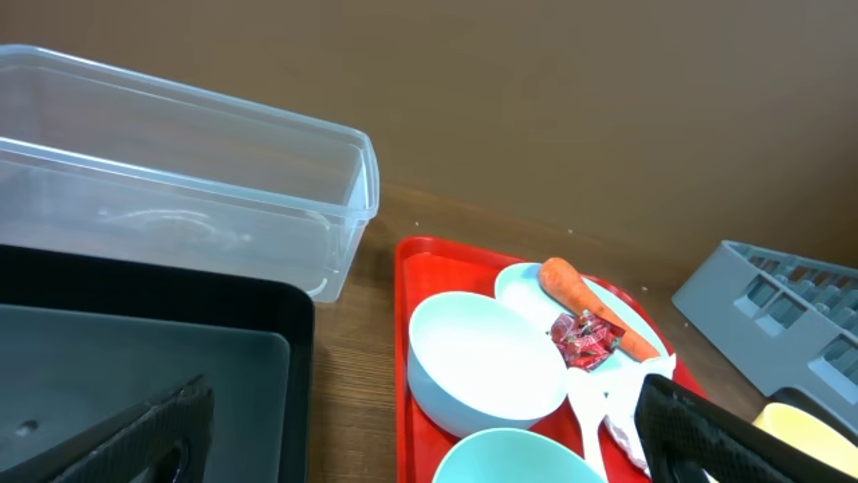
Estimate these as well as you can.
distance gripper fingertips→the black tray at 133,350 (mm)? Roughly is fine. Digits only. 255
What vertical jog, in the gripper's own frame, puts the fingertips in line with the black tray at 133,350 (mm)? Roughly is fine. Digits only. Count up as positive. -107
